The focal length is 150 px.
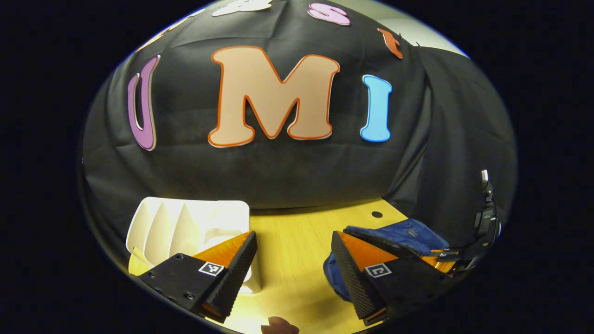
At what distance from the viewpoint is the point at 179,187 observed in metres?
0.375

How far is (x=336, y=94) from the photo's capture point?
0.386m

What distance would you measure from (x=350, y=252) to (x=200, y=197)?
0.489 m

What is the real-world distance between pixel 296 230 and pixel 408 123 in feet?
2.387

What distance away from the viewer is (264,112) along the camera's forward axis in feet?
1.096

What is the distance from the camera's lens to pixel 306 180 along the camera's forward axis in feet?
1.618

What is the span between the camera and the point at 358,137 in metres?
0.476

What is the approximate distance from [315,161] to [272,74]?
1.033 ft

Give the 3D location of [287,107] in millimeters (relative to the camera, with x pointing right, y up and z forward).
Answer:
(-26, 182, 349)

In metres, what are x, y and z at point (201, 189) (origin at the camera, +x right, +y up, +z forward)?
(-0.303, -0.070, 0.399)

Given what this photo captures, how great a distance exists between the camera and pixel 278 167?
0.436 metres

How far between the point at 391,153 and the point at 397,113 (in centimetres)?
20.5

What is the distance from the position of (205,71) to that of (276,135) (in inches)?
11.38

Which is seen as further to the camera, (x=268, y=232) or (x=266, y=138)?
(x=268, y=232)

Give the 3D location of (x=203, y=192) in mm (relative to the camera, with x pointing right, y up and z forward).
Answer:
(-302, -82, 406)

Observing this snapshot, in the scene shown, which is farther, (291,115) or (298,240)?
(298,240)

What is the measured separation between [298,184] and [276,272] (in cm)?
33.1

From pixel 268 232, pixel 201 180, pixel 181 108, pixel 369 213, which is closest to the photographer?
pixel 181 108

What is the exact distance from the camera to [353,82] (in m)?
0.382

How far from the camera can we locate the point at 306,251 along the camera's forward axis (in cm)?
42.5

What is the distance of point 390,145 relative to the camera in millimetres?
535

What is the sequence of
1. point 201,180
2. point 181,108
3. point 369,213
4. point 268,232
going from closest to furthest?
point 181,108 → point 201,180 → point 268,232 → point 369,213

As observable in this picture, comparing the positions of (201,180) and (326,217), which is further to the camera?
(326,217)
